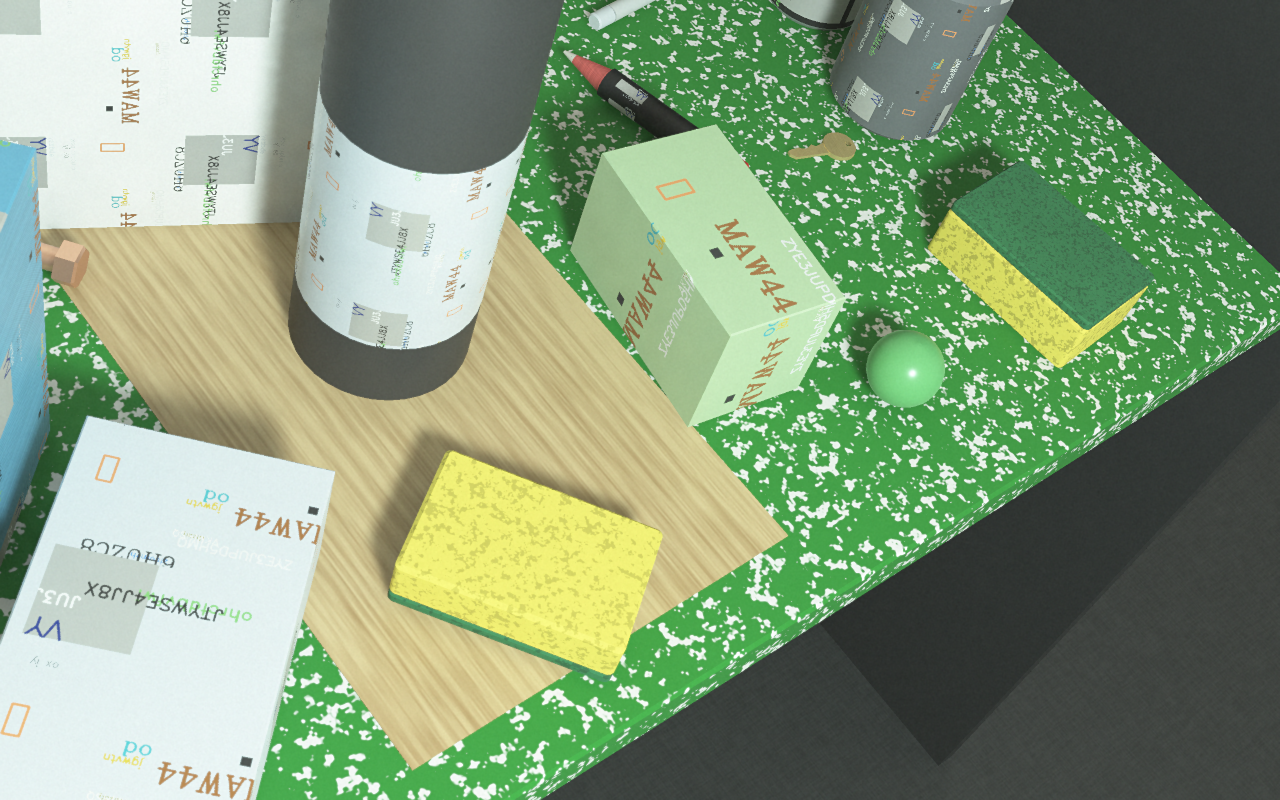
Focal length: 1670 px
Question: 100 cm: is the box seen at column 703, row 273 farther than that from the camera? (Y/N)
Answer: N

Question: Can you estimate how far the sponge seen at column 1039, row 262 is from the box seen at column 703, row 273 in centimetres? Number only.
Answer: 21.8

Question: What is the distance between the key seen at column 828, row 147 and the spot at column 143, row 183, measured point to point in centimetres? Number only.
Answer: 39.0

